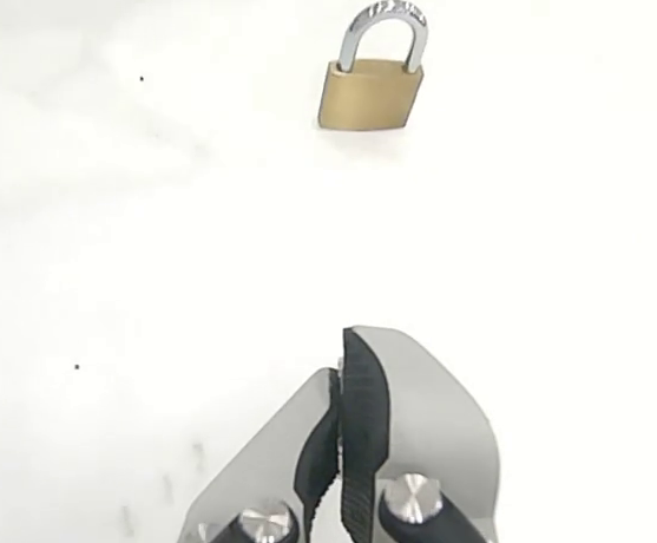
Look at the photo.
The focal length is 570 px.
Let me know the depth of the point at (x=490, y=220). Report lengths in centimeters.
Around 28 centimeters.
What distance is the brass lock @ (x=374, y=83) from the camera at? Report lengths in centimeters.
Around 27 centimeters.
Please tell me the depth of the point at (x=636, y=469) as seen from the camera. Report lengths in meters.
Around 0.23 meters.
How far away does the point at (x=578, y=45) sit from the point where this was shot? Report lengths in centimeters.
Around 36 centimeters.
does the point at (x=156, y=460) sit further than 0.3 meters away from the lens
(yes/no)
No.
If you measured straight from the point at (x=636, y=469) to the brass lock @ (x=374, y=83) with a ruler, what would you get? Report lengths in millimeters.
Around 206 millimeters.
